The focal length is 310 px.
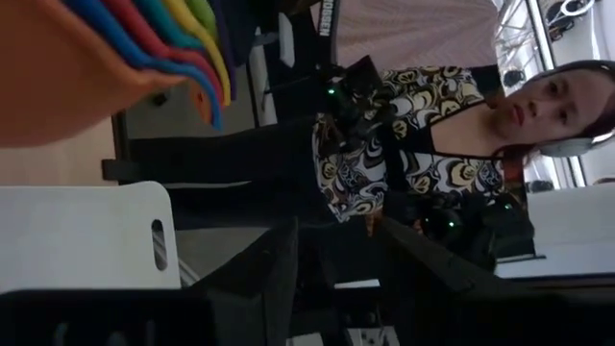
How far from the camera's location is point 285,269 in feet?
0.27

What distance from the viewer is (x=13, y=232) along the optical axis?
0.23m

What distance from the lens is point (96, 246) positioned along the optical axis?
0.29 m

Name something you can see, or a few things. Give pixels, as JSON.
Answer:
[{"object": "person", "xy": [413, 135]}]

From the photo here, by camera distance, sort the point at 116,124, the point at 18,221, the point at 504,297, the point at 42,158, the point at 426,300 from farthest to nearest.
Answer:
1. the point at 116,124
2. the point at 42,158
3. the point at 18,221
4. the point at 426,300
5. the point at 504,297

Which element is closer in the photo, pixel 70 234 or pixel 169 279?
pixel 70 234

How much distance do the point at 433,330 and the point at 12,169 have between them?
15.12 inches

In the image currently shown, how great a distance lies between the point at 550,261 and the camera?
2175mm

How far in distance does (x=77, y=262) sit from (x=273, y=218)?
533mm

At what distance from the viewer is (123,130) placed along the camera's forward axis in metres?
0.41

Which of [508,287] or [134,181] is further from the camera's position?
[134,181]

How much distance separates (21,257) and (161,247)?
0.429 feet

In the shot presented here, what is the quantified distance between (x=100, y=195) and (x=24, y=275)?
0.303 feet

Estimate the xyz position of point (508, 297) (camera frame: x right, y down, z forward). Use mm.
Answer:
(29, 18, 46)

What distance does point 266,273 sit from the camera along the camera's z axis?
63 mm

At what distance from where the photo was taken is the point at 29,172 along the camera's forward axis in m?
0.30

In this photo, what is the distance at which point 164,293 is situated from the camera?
0.04 m

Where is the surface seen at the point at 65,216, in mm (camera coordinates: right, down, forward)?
(-214, 35, 269)
